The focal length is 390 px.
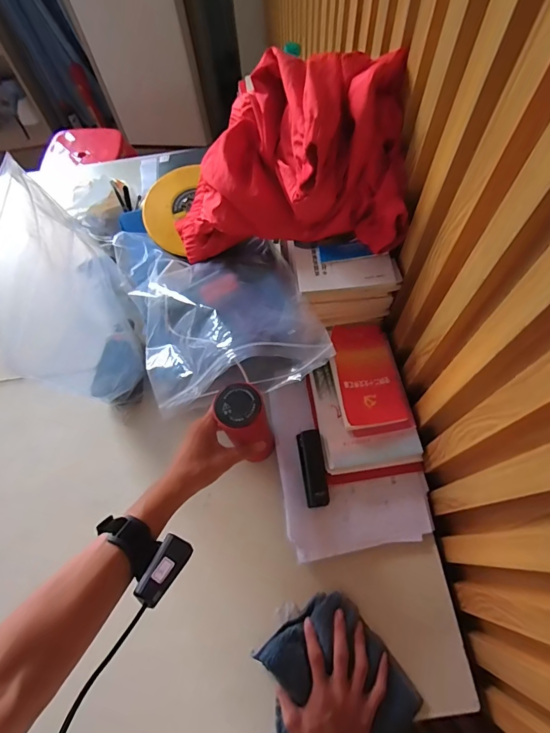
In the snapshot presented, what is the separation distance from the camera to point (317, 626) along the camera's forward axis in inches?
21.91

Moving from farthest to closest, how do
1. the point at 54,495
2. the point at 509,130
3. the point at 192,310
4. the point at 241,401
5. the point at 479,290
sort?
the point at 54,495
the point at 192,310
the point at 241,401
the point at 479,290
the point at 509,130

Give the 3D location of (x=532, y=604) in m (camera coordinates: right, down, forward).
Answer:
(0.263, 0.243, 0.400)

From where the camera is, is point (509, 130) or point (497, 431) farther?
point (497, 431)

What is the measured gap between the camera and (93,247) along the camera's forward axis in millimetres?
627

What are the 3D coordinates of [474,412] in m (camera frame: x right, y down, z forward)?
(0.230, 0.053, 0.452)

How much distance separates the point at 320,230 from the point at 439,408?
12.58 inches

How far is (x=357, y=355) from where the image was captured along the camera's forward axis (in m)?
0.647

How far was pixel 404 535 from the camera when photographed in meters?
0.611

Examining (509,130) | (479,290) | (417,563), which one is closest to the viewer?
(509,130)

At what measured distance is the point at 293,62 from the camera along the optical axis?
1.786 feet

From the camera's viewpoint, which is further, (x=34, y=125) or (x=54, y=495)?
(x=34, y=125)

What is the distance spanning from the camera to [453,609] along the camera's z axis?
1.903ft

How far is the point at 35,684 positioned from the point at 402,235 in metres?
0.632

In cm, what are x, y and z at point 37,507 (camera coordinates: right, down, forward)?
(-40.3, 23.9, 66.5)

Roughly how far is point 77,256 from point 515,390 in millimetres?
576

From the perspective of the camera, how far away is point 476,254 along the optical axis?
39.6 cm

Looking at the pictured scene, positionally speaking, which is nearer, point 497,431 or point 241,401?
point 497,431

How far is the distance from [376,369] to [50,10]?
98.33 inches

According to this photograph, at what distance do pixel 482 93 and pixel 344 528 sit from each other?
0.564 m

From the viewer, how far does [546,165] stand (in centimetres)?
28.8

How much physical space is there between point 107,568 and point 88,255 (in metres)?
0.442

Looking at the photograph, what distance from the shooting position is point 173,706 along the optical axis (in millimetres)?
673
